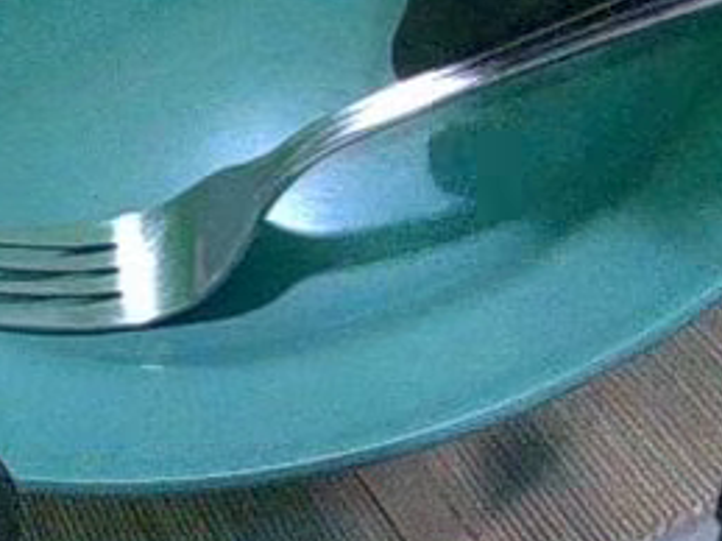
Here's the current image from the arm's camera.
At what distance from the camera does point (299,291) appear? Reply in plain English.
Somewhere near 17.1 cm.

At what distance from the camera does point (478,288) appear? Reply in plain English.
Somewhere near 15.6 cm.

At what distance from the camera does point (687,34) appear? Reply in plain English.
Somewhere near 17.6 cm.

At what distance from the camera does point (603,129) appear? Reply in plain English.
Somewhere near 17.5 cm.

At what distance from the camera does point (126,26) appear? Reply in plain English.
Somewhere near 21.7 cm.

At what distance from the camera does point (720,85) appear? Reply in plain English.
Somewhere near 16.6 cm.

